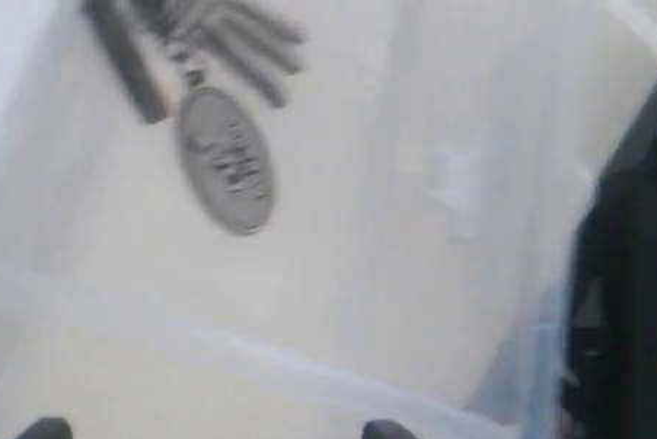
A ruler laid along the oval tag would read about 7.6 cm.
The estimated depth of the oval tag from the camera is 35.1 cm.
